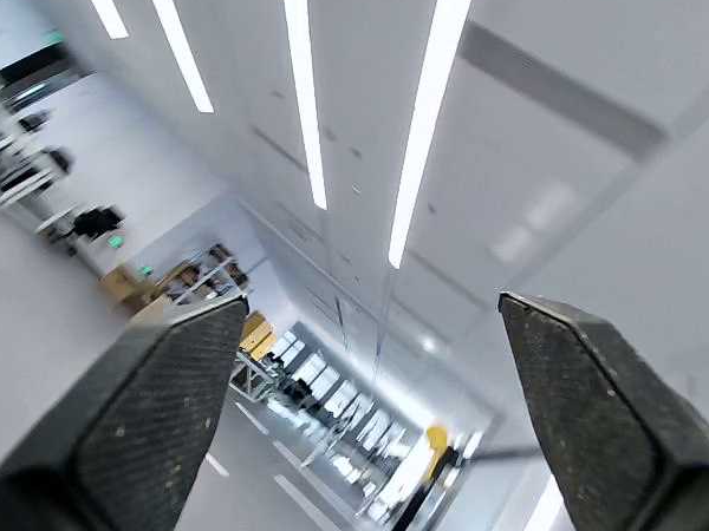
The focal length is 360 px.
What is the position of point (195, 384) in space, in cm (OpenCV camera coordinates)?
(-3.3, 2.5, 7.5)

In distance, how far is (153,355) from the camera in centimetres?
6.4

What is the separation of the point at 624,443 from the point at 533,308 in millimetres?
34

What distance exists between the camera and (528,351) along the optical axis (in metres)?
0.085

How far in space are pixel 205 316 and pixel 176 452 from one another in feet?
0.090

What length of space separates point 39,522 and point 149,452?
0.058 feet

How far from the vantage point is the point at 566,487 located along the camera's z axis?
0.223ft

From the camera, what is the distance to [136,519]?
0.200 feet

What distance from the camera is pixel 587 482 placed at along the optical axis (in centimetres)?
6.2

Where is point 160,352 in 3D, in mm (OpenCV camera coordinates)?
(-36, 16, 66)

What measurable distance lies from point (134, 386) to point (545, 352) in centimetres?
8.0

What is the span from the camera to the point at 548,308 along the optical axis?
79 mm

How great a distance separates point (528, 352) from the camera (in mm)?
85

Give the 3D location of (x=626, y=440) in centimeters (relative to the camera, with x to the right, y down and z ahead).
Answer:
(4.2, 2.7, 5.4)

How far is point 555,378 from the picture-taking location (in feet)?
0.235

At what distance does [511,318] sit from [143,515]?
0.092 meters

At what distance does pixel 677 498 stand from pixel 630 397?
0.046ft

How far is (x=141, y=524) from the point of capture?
2.44 inches
